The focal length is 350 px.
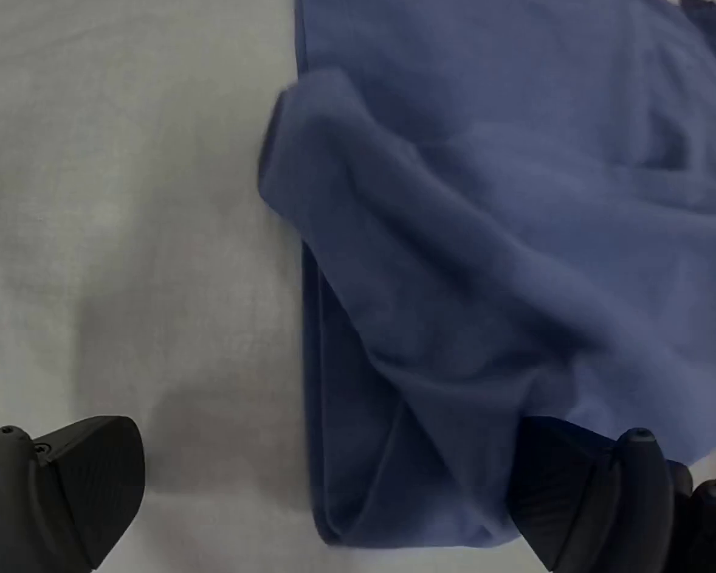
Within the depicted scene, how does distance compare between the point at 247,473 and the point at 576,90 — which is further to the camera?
the point at 576,90

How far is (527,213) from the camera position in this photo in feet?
0.330

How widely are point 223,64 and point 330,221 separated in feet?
0.271

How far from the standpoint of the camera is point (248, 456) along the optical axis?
0.315 ft

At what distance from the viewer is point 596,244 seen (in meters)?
0.110

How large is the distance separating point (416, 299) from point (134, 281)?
89 millimetres

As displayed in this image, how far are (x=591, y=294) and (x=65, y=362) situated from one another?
7.03 inches

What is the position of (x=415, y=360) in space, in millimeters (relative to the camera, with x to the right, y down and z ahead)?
(16, 21, 96)

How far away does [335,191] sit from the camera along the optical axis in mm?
99

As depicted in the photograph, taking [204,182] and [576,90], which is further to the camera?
[576,90]

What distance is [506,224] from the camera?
0.098 m

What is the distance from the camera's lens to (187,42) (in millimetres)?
110

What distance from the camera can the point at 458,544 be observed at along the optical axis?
0.088m

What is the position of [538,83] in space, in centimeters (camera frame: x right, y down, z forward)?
(8.2, -8.6, 12.2)

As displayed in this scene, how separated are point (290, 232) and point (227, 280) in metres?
0.025

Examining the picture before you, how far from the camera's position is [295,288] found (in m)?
0.103

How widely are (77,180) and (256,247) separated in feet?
0.263

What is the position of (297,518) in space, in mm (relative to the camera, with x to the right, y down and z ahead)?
(-17, 75, 95)

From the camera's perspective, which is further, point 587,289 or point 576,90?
point 576,90

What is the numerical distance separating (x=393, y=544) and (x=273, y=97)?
0.156 metres

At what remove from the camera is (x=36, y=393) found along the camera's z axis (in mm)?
88
